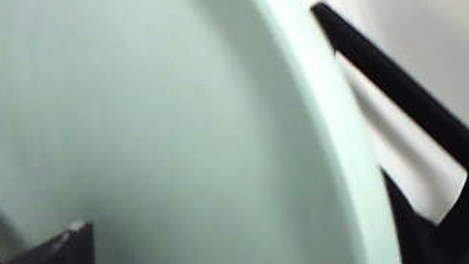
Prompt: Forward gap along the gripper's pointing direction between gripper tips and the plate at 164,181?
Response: 6.0 centimeters

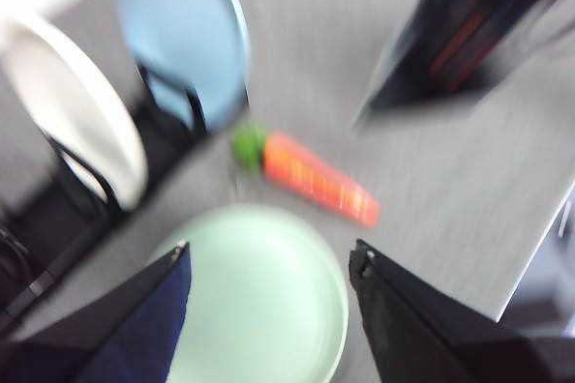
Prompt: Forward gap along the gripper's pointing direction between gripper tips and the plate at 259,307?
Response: 24.2 centimeters

